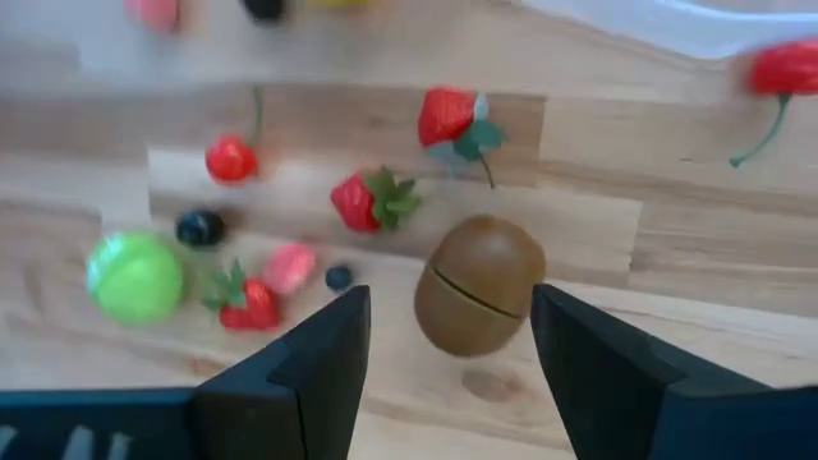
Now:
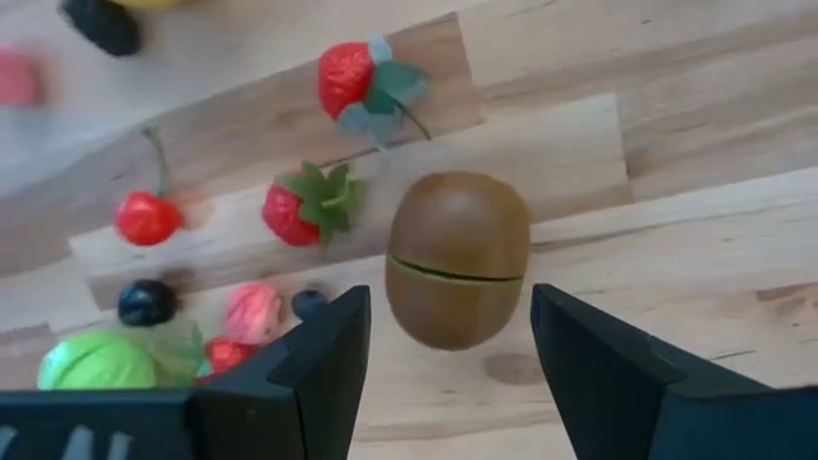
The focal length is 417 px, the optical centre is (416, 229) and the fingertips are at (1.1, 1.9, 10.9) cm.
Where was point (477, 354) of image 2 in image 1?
[462, 366]
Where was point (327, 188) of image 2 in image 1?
[394, 194]
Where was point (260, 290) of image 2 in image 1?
[304, 254]
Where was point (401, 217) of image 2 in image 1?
[450, 240]
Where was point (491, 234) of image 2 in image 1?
[514, 277]
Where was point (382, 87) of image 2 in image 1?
[475, 139]
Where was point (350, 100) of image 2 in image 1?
[445, 138]
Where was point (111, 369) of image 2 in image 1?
[150, 279]
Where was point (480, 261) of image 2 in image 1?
[498, 294]
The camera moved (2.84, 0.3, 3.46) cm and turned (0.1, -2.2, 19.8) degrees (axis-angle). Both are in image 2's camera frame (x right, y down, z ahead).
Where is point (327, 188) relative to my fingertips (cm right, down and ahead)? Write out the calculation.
Match in image 1: (394, 194)
Lens distortion: small
With the camera's turn undone = (394, 194) rotated by (-0.1, 2.2, -19.8) degrees = (399, 202)
Shift in x = 399 - 327 = 72 px
Pixels from centre = 399 - 416 = -17 px
Depth = (focal length * move right - pixels from centre * move ahead) / shift = (417 * 2.84 - (-17) * 3.46) / 72 = (1184.28 - (-58.82)) / 72 = 1243.1 / 72 = 17.3 cm
Right of the camera = (x - centre x) * depth / focal length = (327 - 416) * 17.3 / 417 = -3.7 cm
Down from the camera = (y - centre y) * depth / focal length = (188 - 229) * 17.3 / 417 = -1.7 cm
From the fingertips = (right, down, depth) - fingertips = (-3.7, -1.7, 17.3) - (1.1, 1.9, 10.9) = (-4.8, -3.6, 6.4) cm
Between the fingers? no
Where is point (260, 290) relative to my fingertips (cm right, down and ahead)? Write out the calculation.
Match in image 1: (304, 254)
Lens distortion: small
With the camera's turn undone = (304, 254) rotated by (-0.1, 2.2, -19.8) degrees = (336, 288)
Shift in x = 336 - 260 = 76 px
Pixels from centre = 336 - 416 = -80 px
Depth = (focal length * move right - pixels from centre * move ahead) / shift = (417 * 2.84 - (-80) * 3.46) / 76 = (1184.28 - (-276.8)) / 76 = 1461.08 / 76 = 19.2 cm
Right of the camera = (x - centre x) * depth / focal length = (260 - 416) * 19.2 / 417 = -7.2 cm
Down from the camera = (y - centre y) * depth / focal length = (290 - 229) * 19.2 / 417 = 2.8 cm
From the fingertips = (right, down, depth) - fingertips = (-7.2, 2.8, 19.2) - (1.1, 1.9, 10.9) = (-8.3, 0.9, 8.3) cm
Between the fingers? no
